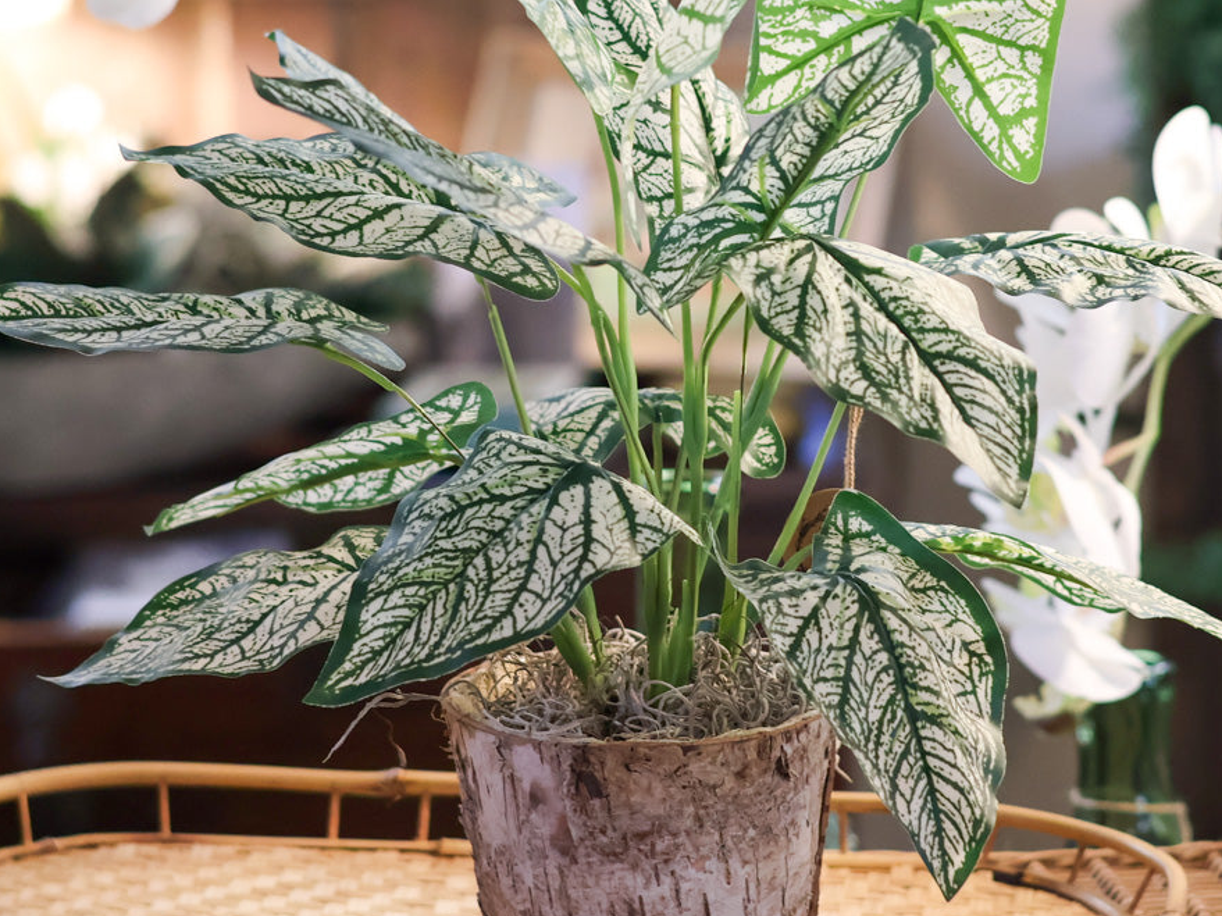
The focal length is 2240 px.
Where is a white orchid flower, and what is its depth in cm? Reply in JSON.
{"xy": [1065, 645], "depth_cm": 95.4}
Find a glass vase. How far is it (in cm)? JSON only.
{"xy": [1133, 762], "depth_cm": 110.0}
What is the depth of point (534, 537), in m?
0.752
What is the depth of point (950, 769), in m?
0.754
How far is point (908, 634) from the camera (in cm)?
76.9
